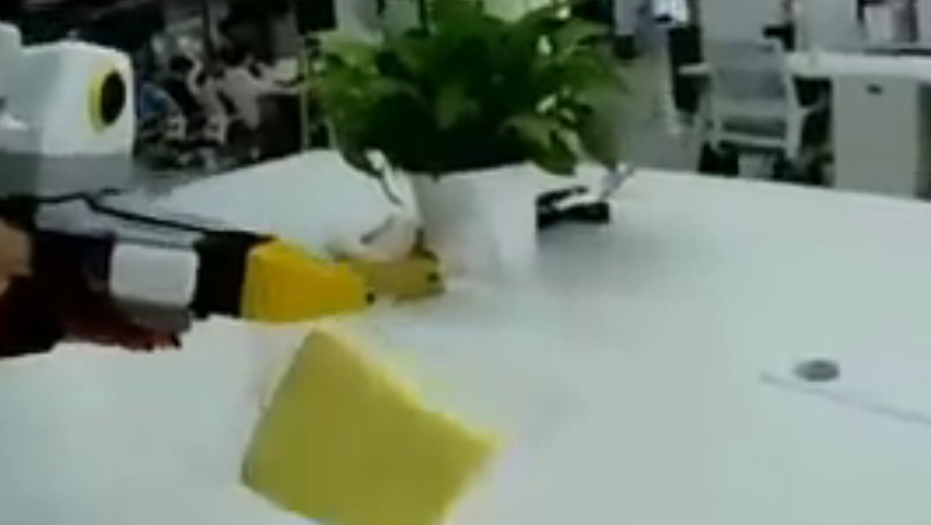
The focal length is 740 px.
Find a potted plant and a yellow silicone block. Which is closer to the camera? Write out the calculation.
Potted plant: at (470, 96), depth ≈ 77.7 cm
Yellow silicone block: at (348, 453), depth ≈ 27.4 cm
Depths: 27.4 < 77.7
Closer: yellow silicone block
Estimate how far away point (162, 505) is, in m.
0.489
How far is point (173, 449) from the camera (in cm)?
56.7
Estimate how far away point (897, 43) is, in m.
4.579
